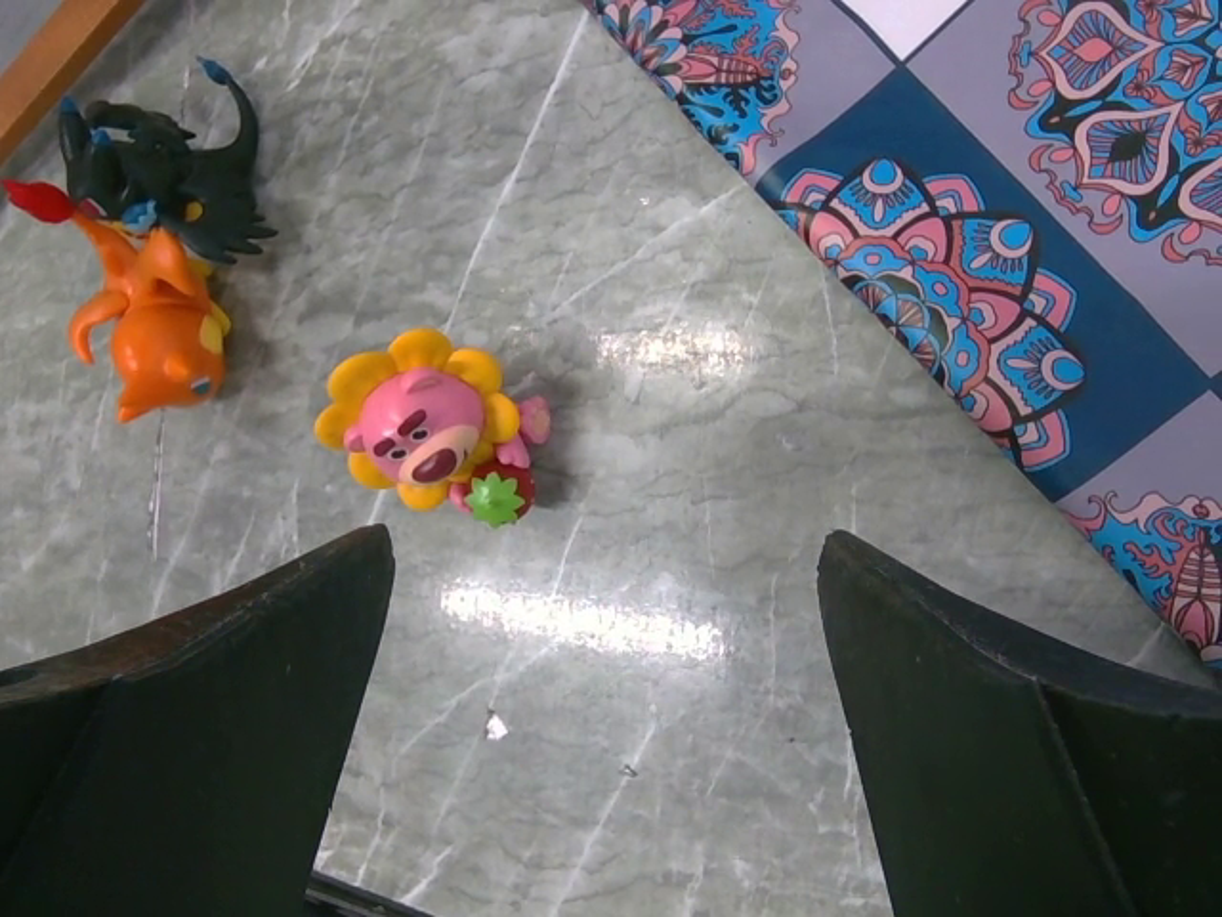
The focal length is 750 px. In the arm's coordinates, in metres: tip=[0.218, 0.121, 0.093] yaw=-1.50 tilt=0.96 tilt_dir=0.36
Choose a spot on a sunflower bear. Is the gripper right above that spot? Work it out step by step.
Sunflower bear: pixel (424, 423)
Where the gripper would land: (719, 521)
Gap right in the picture ≈ -0.069 m
Gap up in the picture ≈ 0.029 m
Picture right, in the arm's axes = (cos(yaw), sin(yaw)) = (cos(-1.50), sin(-1.50)) = (0.071, -0.997)
Picture up, in the arm's axes = (-sin(yaw), cos(yaw)) = (0.997, 0.071)
Move = gap right · picture right + gap up · picture up = -0.069 · (0.071, -0.997) + 0.029 · (0.997, 0.071) = (0.024, 0.071) m
Goal = tip + move = (0.218, 0.121) + (0.024, 0.071) = (0.242, 0.192) m
Length of the move = √(0.024² + 0.071²) = 0.075 m
Lined up (within 0.02 m)? 0.075 ≥ 0.02, so no
